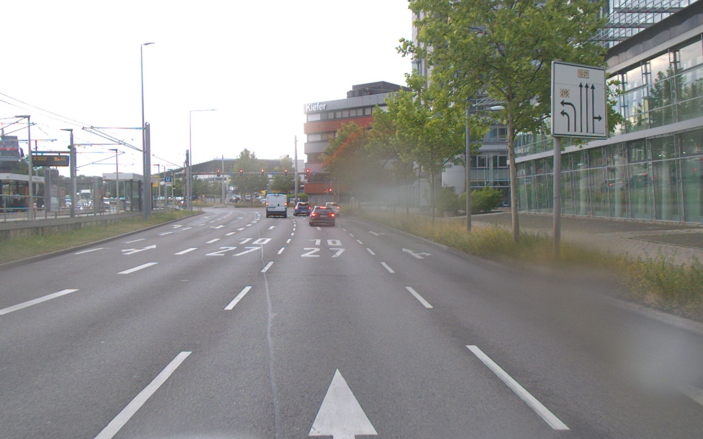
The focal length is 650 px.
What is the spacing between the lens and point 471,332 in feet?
27.8

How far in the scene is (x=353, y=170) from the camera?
2922 inches

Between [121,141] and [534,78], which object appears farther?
[121,141]

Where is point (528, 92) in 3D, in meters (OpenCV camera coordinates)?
(5.03, -3.46, 18.56)

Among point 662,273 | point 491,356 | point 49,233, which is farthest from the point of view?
point 49,233

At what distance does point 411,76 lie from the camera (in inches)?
1448

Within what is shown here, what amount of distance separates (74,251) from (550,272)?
50.9 ft

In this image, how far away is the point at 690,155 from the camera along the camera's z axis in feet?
94.1

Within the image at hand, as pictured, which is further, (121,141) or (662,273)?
(121,141)

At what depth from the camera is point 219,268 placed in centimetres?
1698

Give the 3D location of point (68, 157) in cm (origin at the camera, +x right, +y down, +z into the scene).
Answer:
(-1386, -290, 3184)

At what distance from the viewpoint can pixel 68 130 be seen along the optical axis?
31864 millimetres

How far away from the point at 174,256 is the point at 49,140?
32334mm

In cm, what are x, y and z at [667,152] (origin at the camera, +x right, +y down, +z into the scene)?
(1540, -311, 3190)

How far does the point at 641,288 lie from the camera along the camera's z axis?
35.8ft

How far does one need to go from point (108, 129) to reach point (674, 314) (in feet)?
154

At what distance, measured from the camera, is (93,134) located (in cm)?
4934

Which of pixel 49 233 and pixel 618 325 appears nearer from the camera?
pixel 618 325

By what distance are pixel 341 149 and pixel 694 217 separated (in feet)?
157

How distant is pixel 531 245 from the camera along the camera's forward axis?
60.7 feet

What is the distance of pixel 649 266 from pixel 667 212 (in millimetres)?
22322

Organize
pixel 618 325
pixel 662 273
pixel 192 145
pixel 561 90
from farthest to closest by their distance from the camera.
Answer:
pixel 192 145 → pixel 561 90 → pixel 662 273 → pixel 618 325

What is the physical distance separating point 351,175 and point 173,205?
1977 cm
